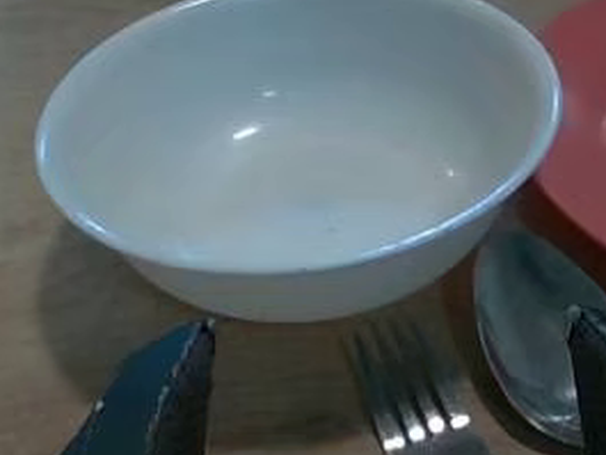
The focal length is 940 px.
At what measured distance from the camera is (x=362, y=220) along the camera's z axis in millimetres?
292

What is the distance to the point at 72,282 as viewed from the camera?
11.59 inches

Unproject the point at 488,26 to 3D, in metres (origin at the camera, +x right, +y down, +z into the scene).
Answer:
(0.059, -0.064, 0.296)

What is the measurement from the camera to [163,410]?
0.282ft

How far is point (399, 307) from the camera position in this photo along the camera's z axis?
0.267 meters

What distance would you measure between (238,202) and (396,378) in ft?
0.276

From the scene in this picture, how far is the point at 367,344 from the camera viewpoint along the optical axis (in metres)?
0.259

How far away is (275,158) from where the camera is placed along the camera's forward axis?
31.4 centimetres

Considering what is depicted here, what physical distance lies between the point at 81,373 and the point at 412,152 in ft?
0.410

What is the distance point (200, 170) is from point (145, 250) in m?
0.080

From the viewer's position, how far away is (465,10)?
0.301 m

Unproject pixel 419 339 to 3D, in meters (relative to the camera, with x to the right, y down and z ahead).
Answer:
(0.033, 0.031, 0.258)

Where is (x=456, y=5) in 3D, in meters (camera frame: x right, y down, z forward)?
(0.050, -0.072, 0.304)

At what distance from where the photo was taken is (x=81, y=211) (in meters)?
0.246

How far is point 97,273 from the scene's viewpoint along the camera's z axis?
0.296m

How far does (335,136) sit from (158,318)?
0.289 feet
